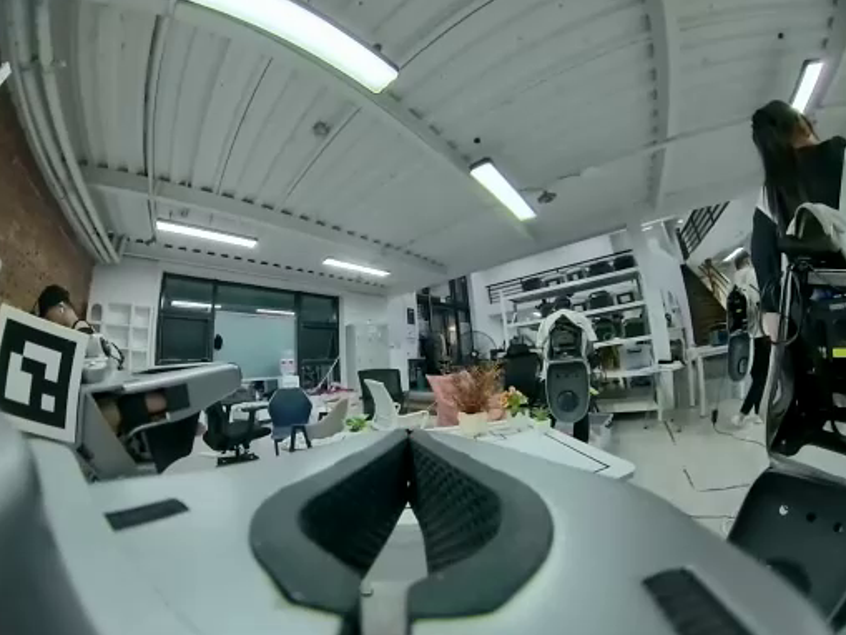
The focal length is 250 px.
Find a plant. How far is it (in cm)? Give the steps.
Location: (474, 386)
Opposite edges: (452, 388), (497, 388)
Size in pixels = 497 - 452 = 45 px
Real size ≈ 15.5 cm
Distance = focal length · real size / size in pixels = 250 · 15.5 / 45 = 86.1 cm
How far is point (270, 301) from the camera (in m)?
4.489
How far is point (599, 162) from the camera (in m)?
1.945
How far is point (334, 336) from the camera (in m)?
5.281
